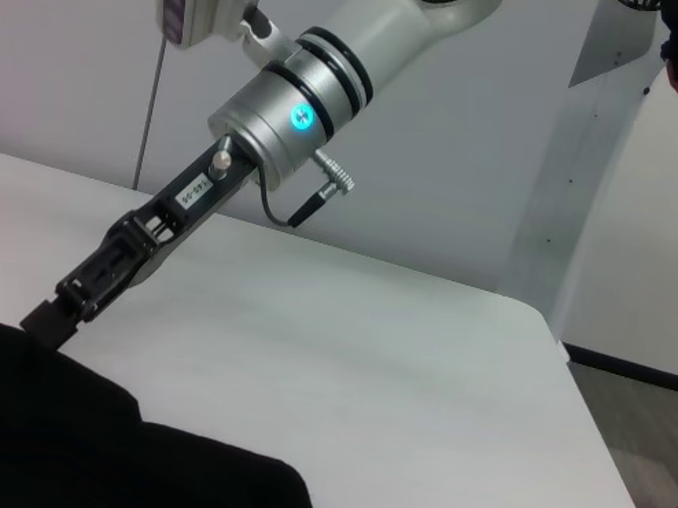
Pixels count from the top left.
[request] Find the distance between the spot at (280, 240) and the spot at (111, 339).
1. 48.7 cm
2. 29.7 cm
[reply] 2. 29.7 cm
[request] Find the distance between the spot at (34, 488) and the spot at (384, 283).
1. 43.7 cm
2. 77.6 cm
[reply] 1. 43.7 cm
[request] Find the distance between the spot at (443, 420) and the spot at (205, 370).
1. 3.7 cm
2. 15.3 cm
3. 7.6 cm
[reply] 2. 15.3 cm
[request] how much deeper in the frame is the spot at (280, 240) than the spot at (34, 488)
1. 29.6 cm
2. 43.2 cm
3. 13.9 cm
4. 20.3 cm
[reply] 2. 43.2 cm
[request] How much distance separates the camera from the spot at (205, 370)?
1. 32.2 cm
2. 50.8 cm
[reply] 2. 50.8 cm
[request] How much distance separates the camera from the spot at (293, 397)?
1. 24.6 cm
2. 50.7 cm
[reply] 2. 50.7 cm
